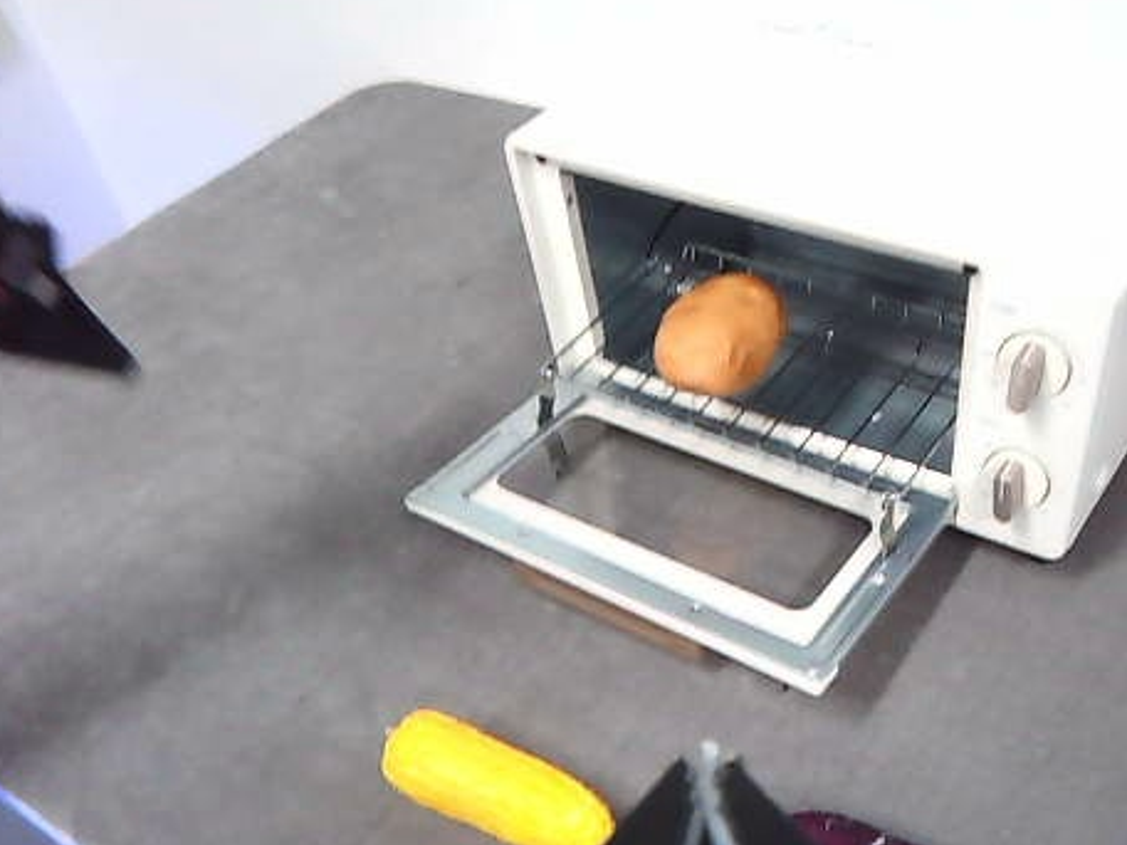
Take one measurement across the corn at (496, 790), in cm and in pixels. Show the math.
Real size ≈ 4.2 cm
Opposite edges: (478, 829), (517, 749)
Size in pixels = sqrt((517 - 478)^2 + (829 - 749)^2) = 89 px
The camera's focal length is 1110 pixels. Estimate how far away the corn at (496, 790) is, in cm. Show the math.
Depth = focal length * real size / size in pixels = 1110 * 4.2 / 89 = 52.4 cm
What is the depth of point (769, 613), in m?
0.587
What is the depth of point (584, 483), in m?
0.735
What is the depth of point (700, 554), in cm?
68.6
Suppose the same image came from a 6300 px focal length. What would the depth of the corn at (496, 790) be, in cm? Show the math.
Depth = focal length * real size / size in pixels = 6300 * 4.2 / 89 = 297.3 cm
